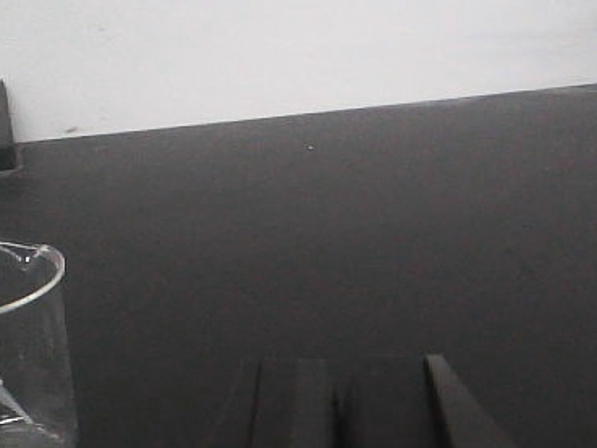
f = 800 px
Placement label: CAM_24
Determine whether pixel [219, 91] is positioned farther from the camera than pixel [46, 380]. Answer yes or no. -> Yes.
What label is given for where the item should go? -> The label given is CAM_24.
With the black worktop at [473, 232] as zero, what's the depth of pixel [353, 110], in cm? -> Roughly 30.6 centimetres.
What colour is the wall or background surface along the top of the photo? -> It is white.
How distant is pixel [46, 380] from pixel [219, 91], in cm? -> Roughly 57.7 centimetres.
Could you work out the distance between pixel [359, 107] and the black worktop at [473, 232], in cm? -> Roughly 38.6 centimetres.
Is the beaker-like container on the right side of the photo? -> No, the beaker-like container is at the left edge of the photo.
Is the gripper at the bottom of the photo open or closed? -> The dark gripper's state is hard to tell, because its fingers blend into the dark surface behind them.
